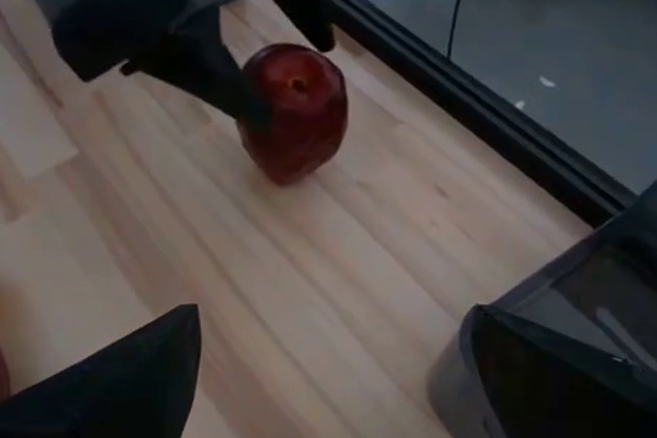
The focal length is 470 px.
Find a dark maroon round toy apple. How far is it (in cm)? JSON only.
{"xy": [299, 81], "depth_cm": 27.0}
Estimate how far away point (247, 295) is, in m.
0.289
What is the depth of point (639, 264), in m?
0.298
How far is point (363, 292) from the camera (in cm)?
29.4
